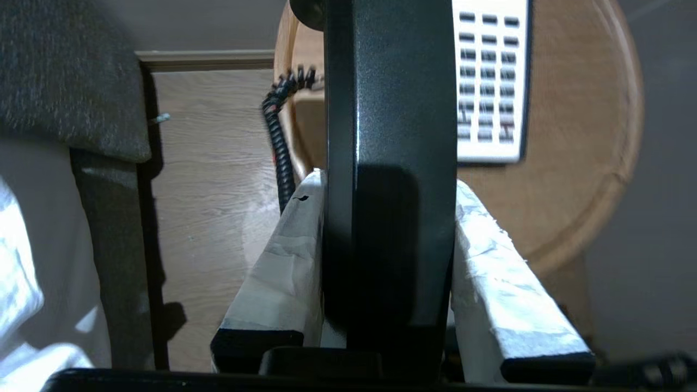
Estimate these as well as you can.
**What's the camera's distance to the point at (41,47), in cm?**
40.9

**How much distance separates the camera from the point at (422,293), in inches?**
4.1

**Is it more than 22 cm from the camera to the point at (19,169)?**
Yep

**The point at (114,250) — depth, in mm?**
597

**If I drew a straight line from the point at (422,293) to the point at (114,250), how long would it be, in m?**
0.652

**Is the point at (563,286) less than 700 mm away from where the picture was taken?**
Nope

